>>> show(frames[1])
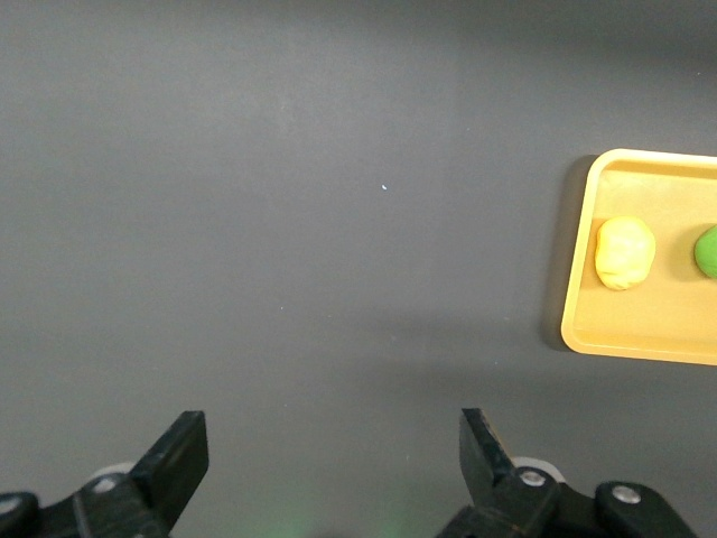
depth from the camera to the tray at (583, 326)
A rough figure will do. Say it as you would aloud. fifty-nine centimetres
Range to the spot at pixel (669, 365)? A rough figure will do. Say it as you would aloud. sixty-one centimetres
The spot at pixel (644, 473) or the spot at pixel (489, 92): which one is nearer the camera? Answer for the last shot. the spot at pixel (489, 92)
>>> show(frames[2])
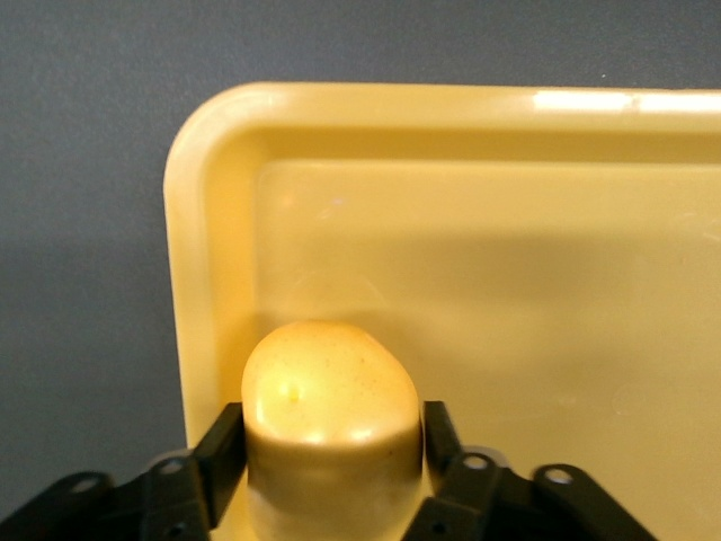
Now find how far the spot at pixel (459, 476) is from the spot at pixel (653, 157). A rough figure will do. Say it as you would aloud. fifteen centimetres
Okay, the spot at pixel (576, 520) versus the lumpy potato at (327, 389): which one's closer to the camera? the spot at pixel (576, 520)
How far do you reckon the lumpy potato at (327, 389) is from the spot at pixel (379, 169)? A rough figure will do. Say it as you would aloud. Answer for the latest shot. nine centimetres
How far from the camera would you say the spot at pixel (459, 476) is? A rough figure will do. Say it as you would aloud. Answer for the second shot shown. eleven centimetres
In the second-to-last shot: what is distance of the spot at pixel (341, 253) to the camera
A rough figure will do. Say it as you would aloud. fifty-nine centimetres
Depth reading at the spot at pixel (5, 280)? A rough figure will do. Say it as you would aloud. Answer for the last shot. nineteen centimetres
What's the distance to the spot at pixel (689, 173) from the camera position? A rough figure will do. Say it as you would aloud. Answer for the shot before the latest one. fifty-four centimetres
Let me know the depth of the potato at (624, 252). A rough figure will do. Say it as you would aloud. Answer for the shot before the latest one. fifty-two centimetres
